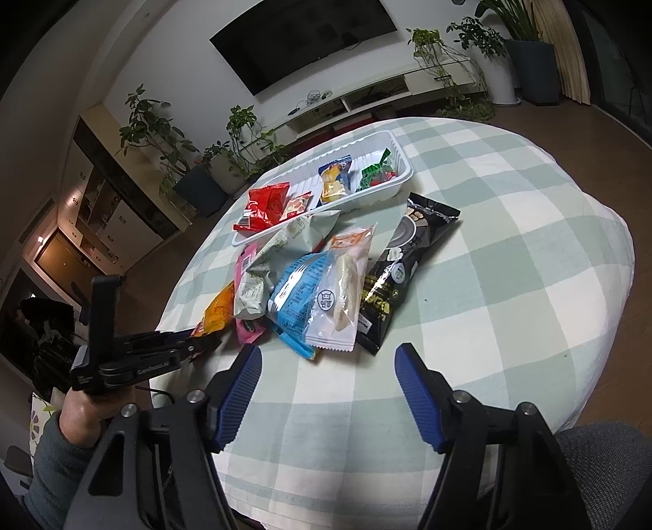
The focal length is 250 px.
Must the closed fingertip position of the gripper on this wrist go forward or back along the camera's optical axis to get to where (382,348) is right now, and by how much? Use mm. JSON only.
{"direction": "forward", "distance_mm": 51}

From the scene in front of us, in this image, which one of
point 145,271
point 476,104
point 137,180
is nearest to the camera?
point 476,104

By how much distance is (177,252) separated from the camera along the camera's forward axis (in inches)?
95.10

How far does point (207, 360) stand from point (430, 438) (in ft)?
0.888

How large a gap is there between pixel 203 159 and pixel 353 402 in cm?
258.4

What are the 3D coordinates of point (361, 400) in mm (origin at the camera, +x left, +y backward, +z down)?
(-24, -162, 84)

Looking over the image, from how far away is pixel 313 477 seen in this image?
135 millimetres

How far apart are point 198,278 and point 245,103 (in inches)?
86.66

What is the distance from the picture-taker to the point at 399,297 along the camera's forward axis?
0.192 m

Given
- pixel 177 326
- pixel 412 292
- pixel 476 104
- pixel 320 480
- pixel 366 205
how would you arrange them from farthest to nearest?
pixel 476 104
pixel 177 326
pixel 366 205
pixel 412 292
pixel 320 480

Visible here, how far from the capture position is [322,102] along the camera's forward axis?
1593 mm

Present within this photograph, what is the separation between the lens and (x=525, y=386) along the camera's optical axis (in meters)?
0.108

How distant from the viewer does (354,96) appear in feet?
5.286

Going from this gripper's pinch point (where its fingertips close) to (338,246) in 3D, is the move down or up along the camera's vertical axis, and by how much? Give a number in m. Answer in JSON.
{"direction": "up", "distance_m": 0.067}

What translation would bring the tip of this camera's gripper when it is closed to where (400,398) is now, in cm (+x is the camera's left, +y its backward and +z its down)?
(-4.8, -2.0, 4.1)

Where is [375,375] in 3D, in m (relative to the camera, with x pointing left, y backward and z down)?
(-0.035, -0.170, 0.067)

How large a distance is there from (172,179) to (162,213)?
583 mm

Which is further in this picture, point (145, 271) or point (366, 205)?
point (145, 271)

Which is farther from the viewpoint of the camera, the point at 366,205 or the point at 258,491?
the point at 366,205

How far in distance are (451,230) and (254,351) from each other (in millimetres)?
201

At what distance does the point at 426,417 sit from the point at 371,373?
3.97 inches

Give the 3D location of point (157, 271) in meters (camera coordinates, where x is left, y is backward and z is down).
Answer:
(2.017, -2.480, -0.128)

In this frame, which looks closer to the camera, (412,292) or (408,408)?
(408,408)

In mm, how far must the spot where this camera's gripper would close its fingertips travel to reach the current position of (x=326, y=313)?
55

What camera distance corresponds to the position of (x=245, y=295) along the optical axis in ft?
0.737

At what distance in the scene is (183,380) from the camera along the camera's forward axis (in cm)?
26.7

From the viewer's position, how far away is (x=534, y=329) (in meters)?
0.124
